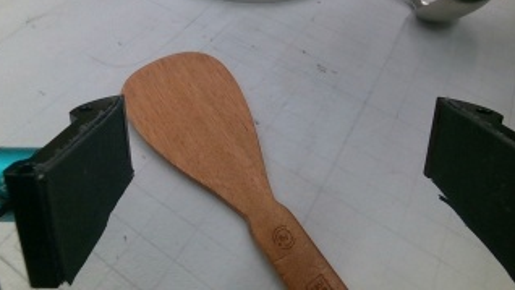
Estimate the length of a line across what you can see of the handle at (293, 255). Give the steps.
True size ≈ 2.2 cm
Edge pixels: (276, 268), (311, 242)
Apparent size = √((311 - 276)² + (268 - 242)²) = 44 px
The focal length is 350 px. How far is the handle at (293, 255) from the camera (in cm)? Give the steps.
Depth = focal length · true size / apparent size = 350 · 2.2 / 44 = 17.5 cm
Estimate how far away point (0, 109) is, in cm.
22.6
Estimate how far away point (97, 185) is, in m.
0.077
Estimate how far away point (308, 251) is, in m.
0.178
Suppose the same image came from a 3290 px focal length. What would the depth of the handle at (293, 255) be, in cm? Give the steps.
Depth = focal length · true size / apparent size = 3290 · 2.2 / 44 = 164.5 cm
